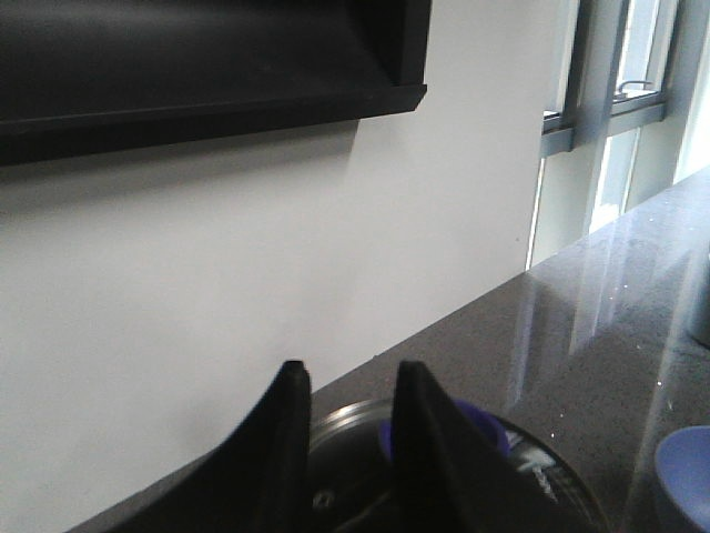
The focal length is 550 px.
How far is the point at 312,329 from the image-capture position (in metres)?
0.548

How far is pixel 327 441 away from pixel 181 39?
0.840ft

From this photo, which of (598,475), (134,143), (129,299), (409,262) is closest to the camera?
(134,143)

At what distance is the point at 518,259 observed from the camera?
84.2 cm

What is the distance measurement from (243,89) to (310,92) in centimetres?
5.4

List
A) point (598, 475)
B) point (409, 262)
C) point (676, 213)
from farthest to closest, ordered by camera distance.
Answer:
point (676, 213)
point (409, 262)
point (598, 475)

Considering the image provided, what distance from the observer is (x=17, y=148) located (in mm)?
263

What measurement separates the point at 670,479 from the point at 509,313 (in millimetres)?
314

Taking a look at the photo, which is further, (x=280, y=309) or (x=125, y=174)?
(x=280, y=309)

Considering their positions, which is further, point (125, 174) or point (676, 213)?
point (676, 213)

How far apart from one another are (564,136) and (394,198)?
45.15 inches

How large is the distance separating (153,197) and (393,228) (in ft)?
0.906

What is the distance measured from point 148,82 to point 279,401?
0.266 meters

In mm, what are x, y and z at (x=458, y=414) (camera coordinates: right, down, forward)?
(17, 28, 90)

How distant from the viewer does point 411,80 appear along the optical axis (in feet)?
1.493

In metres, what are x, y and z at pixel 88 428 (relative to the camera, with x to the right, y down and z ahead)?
(-0.195, 0.134, 0.404)

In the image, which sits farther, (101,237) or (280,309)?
(280,309)

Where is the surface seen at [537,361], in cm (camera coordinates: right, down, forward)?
(21.3, 13.7, 64.3)

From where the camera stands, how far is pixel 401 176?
57.8 centimetres

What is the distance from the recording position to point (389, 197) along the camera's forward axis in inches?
22.60

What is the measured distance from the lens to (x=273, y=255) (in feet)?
1.581

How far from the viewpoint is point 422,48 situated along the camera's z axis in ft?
1.488

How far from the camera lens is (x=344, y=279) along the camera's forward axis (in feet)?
1.840
